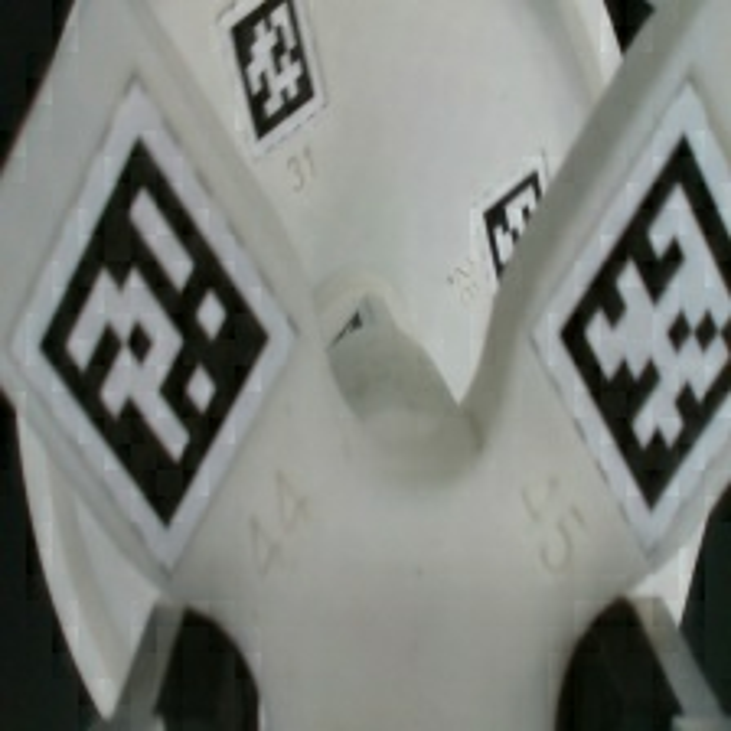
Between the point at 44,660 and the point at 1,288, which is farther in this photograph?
the point at 44,660

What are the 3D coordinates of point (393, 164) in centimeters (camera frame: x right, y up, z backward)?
(0.8, 3.7, -17.3)

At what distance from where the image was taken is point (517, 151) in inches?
7.00

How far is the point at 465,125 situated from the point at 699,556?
0.470 feet

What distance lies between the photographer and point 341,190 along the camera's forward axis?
0.564 feet

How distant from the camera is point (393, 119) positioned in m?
0.171

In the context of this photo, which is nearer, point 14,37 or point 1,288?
point 1,288

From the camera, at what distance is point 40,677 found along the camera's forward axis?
7.10 inches

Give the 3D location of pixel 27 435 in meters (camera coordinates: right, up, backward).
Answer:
(-0.106, -0.013, -0.159)

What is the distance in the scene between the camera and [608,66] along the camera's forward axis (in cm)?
16.5

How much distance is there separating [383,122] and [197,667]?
125 mm

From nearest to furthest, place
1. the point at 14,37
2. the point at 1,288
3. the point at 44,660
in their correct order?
the point at 1,288
the point at 14,37
the point at 44,660

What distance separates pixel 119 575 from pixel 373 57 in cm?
13.0

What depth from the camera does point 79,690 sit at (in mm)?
183

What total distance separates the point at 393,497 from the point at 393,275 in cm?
11.4

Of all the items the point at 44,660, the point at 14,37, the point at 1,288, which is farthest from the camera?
the point at 44,660

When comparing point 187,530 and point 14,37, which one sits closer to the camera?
point 187,530

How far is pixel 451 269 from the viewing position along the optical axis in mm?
181

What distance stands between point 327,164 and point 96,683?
0.123 m

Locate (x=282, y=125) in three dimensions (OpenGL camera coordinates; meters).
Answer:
(-0.028, 0.042, -0.166)

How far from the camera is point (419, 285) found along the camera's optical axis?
18.0 cm

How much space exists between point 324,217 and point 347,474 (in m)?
0.112

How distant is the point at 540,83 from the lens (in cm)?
17.4
